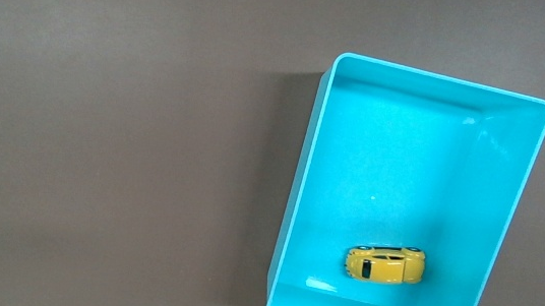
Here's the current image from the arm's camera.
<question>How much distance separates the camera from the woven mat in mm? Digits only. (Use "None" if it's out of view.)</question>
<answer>None</answer>
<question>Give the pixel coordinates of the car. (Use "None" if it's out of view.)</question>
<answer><384, 264></answer>
